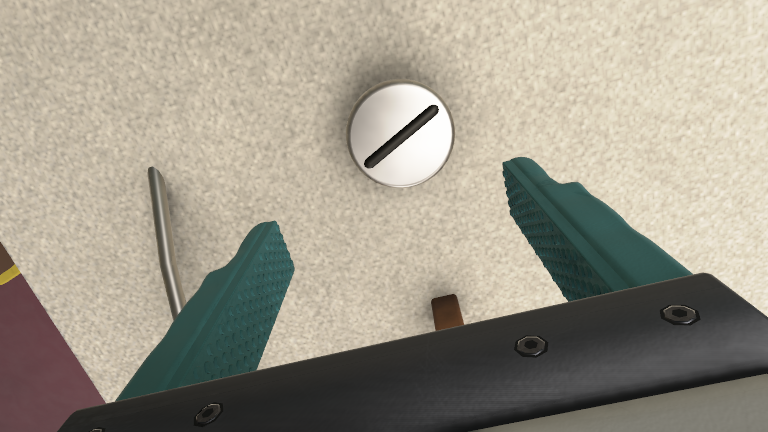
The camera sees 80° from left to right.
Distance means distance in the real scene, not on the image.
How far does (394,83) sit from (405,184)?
70 millimetres

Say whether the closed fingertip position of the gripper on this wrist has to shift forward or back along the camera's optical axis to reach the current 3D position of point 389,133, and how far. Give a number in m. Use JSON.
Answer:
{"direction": "forward", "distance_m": 0.127}

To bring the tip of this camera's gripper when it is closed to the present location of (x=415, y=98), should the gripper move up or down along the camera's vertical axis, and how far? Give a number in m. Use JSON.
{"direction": "up", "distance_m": 0.079}

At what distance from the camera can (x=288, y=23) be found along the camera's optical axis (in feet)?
1.062

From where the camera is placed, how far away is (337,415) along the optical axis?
0.209 feet

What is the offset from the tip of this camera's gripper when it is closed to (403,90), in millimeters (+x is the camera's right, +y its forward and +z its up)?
(9, 116, 84)

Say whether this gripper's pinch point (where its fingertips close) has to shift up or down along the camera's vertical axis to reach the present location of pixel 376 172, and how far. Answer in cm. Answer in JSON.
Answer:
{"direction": "up", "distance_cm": 3.2}

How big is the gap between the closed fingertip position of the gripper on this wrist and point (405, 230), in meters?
0.200

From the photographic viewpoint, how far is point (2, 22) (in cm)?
32.5

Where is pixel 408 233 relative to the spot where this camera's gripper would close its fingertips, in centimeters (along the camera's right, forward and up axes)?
(1.7, 20.0, -1.4)

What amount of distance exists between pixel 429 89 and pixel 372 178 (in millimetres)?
73

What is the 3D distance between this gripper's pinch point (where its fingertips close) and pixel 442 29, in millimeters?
196

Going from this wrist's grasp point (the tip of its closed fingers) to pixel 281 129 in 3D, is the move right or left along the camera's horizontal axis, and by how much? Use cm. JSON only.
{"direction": "left", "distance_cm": 8.3}

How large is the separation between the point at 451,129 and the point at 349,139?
70mm

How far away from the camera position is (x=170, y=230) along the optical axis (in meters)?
0.360

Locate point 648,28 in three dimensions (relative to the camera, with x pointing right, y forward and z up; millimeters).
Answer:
(187, 323, 133)

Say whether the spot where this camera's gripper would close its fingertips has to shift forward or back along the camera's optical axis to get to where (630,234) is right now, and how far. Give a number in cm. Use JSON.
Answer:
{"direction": "back", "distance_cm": 8.1}

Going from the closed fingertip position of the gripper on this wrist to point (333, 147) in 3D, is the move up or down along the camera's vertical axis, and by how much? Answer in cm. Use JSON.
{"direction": "up", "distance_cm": 5.4}

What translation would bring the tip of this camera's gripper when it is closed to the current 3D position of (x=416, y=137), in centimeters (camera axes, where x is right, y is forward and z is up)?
(1.8, 12.8, 5.5)

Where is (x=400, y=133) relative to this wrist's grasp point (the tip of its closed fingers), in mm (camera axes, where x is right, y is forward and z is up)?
(7, 126, 57)
